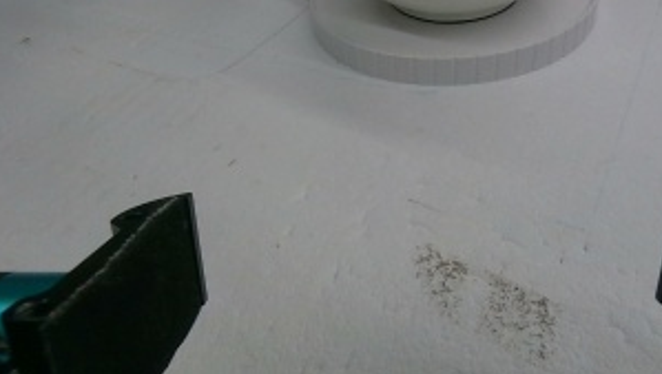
the spot at x=596, y=260 or the spot at x=34, y=370 farther away = the spot at x=596, y=260
the spot at x=523, y=158 or the spot at x=384, y=94 farther away = the spot at x=384, y=94
the spot at x=461, y=36 or the spot at x=315, y=45 farther away = the spot at x=315, y=45
the spot at x=282, y=233 distance to camera = 19 cm
distance the spot at x=315, y=45 to the spot at x=461, y=36 = 9 cm
Euclidean the spot at x=282, y=233–the spot at x=523, y=158 = 10 cm
